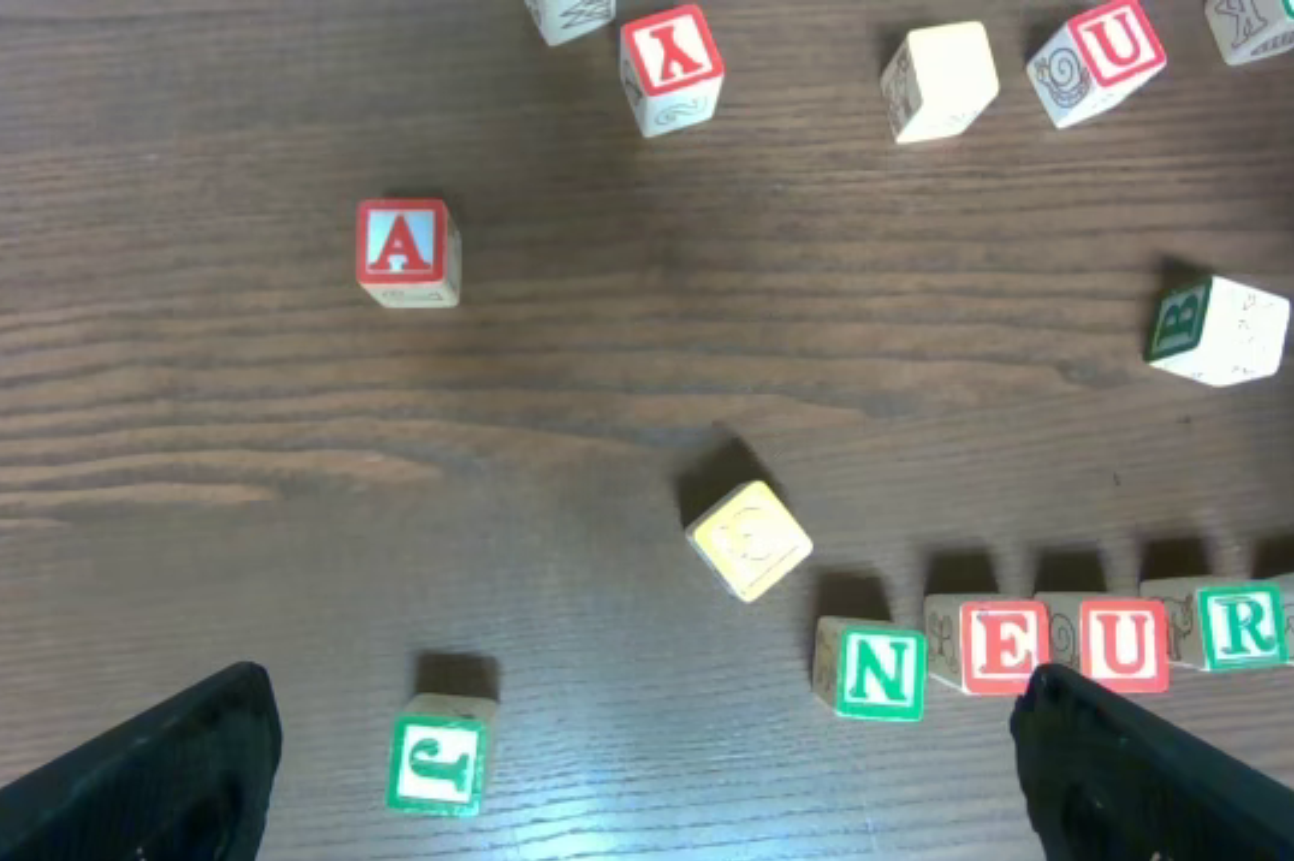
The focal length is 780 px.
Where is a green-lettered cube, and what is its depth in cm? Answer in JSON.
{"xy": [438, 758], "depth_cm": 24.8}
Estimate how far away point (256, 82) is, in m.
0.300
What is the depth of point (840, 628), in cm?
26.2
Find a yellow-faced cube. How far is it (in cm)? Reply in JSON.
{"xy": [749, 539], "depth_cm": 26.1}
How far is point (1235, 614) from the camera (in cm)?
25.9
